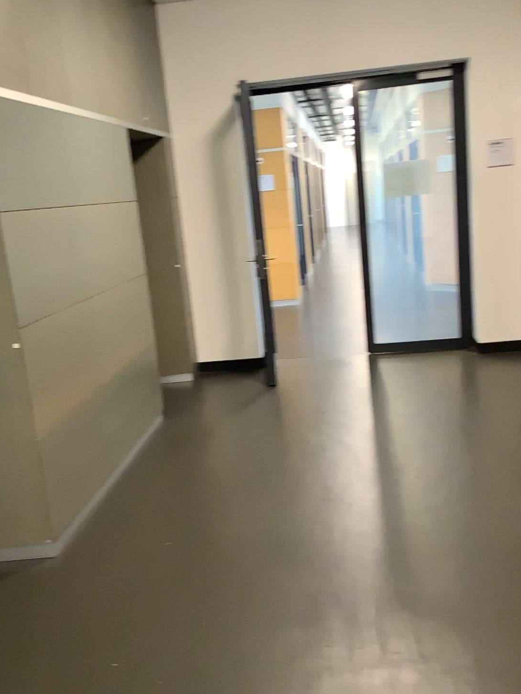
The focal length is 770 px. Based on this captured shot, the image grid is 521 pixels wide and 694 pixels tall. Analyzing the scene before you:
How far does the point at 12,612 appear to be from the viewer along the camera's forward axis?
3.10 m

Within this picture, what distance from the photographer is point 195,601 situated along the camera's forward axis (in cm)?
303

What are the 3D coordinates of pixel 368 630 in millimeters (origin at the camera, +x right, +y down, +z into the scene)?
(386, 1011, 2724)

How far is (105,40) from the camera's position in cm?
500

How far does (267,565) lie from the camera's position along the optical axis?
10.7 feet

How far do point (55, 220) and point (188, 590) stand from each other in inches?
79.2

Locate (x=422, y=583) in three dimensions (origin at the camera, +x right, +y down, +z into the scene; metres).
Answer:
(0.64, 0.93, 3.00)

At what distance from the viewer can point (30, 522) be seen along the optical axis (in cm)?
358

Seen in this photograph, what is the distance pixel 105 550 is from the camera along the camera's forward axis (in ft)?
11.7

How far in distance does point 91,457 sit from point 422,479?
1.80 metres

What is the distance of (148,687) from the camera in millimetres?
2524

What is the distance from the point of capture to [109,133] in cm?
488

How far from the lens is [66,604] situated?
311 cm

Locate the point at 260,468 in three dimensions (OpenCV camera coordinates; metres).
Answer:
(0.00, 0.70, 4.42)

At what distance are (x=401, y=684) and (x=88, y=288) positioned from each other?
2813 millimetres
